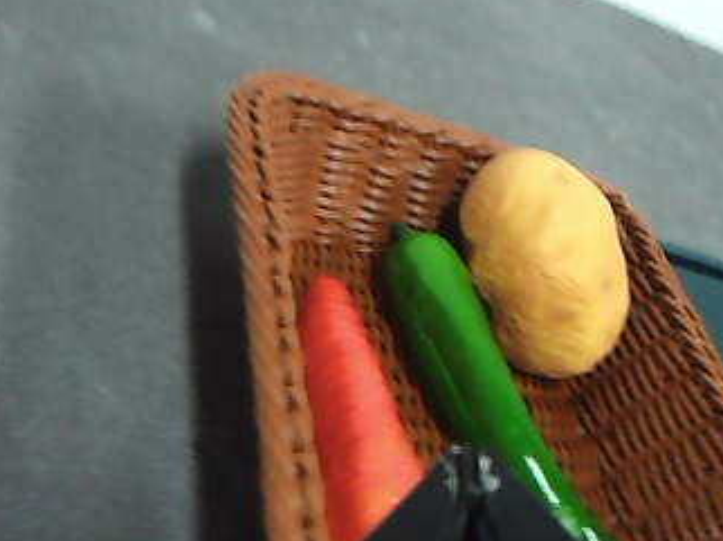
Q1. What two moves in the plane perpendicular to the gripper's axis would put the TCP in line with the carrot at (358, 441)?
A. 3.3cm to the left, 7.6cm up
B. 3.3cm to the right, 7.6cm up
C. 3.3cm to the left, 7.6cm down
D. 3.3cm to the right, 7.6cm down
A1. C. 3.3cm to the left, 7.6cm down

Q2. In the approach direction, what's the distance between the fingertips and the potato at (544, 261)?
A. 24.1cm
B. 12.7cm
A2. A. 24.1cm

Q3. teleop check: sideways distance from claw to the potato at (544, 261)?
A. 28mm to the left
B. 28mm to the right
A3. B. 28mm to the right

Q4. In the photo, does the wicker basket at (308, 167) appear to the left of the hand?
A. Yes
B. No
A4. A. Yes

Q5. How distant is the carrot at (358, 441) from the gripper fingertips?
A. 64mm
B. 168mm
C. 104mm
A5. B. 168mm

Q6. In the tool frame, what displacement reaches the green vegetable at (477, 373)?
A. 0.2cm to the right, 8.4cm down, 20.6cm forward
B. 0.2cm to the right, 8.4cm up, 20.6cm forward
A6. A. 0.2cm to the right, 8.4cm down, 20.6cm forward

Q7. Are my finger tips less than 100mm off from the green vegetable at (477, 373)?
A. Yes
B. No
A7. B. No

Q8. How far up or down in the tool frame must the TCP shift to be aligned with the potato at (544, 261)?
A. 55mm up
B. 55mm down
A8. B. 55mm down

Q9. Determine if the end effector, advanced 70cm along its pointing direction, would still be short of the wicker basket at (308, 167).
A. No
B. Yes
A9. A. No

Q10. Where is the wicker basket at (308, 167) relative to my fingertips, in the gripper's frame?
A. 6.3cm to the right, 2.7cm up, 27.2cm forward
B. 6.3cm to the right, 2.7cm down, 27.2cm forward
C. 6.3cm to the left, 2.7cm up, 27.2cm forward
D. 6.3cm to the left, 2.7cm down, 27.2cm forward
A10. D. 6.3cm to the left, 2.7cm down, 27.2cm forward

